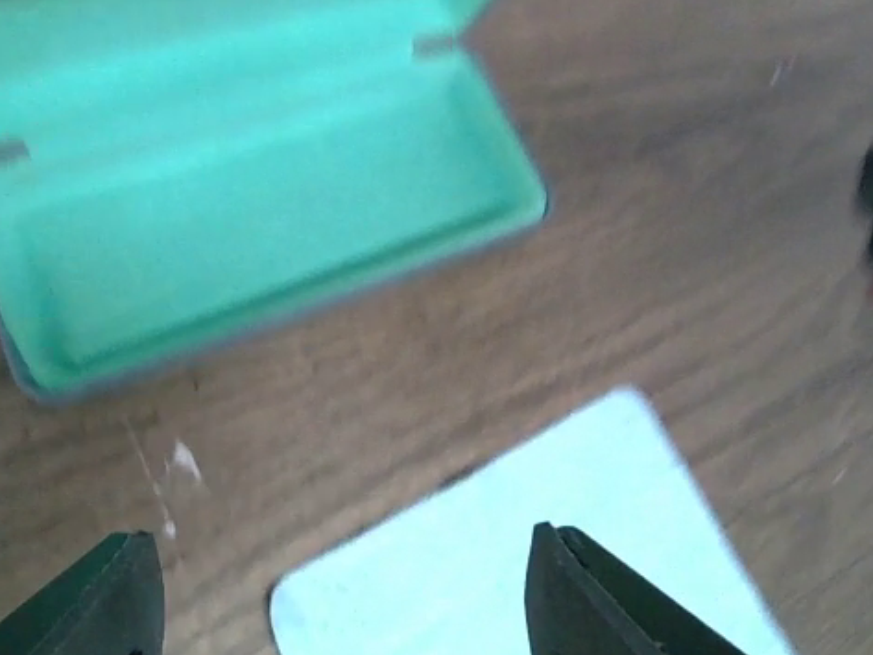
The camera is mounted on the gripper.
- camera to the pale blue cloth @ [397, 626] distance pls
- Roughly 19.3 cm
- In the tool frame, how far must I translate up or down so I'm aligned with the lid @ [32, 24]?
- Up 6.2 cm
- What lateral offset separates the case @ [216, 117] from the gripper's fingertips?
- Left 3.8 cm
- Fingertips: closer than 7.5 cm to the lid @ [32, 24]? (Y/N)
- N
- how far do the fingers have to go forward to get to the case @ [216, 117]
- Roughly 14.8 cm
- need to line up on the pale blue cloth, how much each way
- Right 1.4 cm; down 8.7 cm
